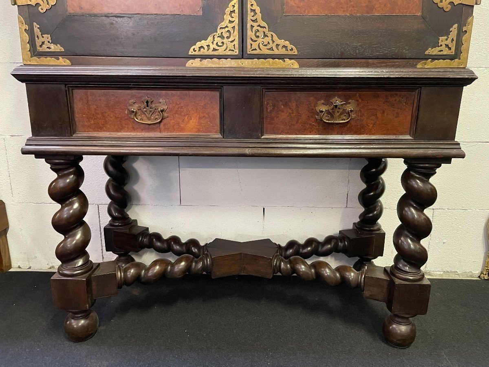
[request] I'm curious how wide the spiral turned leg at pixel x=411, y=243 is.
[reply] 9 cm
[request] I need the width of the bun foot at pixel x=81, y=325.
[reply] 10 cm
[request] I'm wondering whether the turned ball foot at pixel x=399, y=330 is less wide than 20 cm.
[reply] yes
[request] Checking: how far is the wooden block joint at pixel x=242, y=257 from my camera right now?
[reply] 139 cm
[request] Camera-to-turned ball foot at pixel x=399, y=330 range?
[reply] 126 cm
